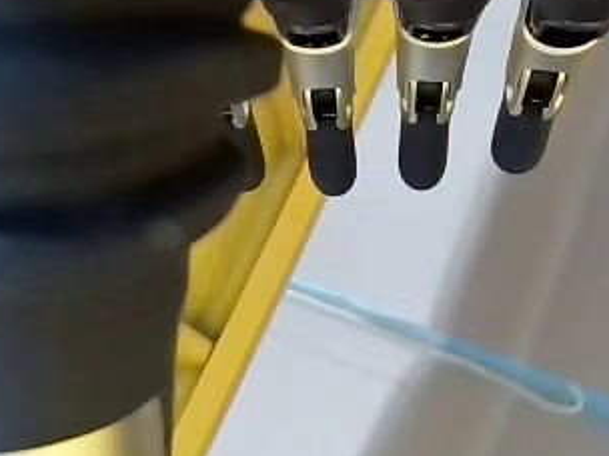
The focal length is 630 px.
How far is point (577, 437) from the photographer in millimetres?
643

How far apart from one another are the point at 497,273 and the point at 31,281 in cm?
71.3

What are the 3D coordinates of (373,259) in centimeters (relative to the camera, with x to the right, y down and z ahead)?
(8.4, 3.8, 75.8)

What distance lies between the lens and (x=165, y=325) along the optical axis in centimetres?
7.2

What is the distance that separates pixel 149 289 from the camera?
0.220 feet

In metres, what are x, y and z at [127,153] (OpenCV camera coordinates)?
(-0.015, -0.006, 0.059)

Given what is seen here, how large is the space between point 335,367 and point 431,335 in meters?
0.118

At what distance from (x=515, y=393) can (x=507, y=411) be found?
2.2 centimetres

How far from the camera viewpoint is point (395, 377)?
702mm

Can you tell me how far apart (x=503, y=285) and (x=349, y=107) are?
592 millimetres

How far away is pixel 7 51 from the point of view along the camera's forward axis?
0.170 ft

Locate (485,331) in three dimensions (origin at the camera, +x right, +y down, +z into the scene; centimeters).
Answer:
(20.9, 11.9, 70.3)

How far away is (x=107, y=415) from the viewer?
0.241 ft

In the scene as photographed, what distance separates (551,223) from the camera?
73.4 centimetres

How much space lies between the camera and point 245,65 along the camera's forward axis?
0.209ft

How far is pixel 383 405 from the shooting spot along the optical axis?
0.693 m
